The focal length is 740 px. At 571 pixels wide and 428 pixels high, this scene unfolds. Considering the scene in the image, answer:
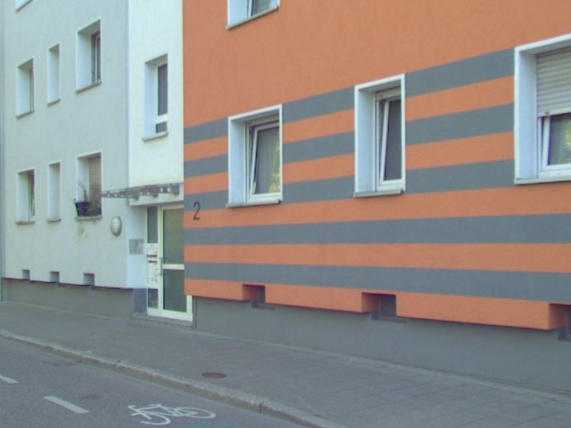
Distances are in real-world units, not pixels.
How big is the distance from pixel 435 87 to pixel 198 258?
521 centimetres

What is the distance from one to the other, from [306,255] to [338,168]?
1.25 meters

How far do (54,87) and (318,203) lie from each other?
990 cm

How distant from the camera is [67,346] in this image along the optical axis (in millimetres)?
11471

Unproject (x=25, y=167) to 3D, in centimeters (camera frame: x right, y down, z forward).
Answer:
(-666, -115, 1837)

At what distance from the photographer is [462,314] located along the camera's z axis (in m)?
8.28

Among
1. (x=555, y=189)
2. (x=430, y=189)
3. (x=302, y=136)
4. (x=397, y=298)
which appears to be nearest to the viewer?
(x=555, y=189)

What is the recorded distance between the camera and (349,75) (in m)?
9.69

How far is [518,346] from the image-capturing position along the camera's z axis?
7.98 meters

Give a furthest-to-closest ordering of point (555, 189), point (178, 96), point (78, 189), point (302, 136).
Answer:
point (78, 189)
point (178, 96)
point (302, 136)
point (555, 189)

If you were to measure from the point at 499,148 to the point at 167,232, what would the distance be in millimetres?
7557

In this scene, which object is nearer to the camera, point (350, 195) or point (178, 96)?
point (350, 195)

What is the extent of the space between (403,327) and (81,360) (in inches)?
180

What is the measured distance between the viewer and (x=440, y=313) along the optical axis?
8.51 metres

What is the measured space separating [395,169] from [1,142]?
13.7 metres

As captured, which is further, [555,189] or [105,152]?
[105,152]

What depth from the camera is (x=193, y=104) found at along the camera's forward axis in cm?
1245

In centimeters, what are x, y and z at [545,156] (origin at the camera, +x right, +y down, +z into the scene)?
(267, -57, 804)

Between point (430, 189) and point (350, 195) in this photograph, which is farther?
point (350, 195)

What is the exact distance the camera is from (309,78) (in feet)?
33.7

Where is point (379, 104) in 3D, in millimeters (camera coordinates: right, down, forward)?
(1186, -1360, 9765)

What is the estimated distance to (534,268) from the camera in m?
7.67

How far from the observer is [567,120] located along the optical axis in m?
8.30
